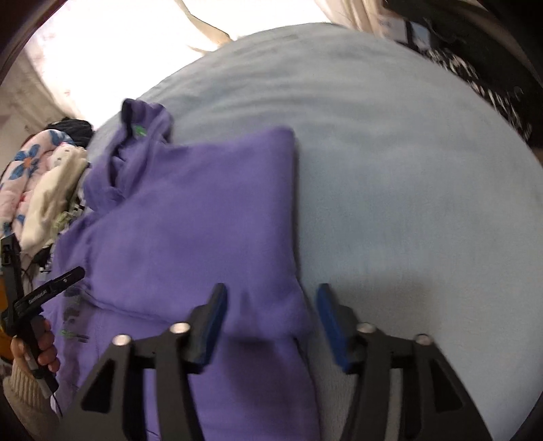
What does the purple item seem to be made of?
Soft fabric

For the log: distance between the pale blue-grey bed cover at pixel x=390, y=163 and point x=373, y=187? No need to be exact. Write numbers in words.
four centimetres

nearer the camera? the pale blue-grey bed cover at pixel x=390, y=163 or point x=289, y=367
point x=289, y=367

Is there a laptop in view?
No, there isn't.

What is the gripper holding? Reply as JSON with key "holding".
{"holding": null}

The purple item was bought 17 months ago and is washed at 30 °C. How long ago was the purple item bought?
17 months ago

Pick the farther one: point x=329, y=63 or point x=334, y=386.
point x=329, y=63

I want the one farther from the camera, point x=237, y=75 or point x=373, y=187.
point x=237, y=75

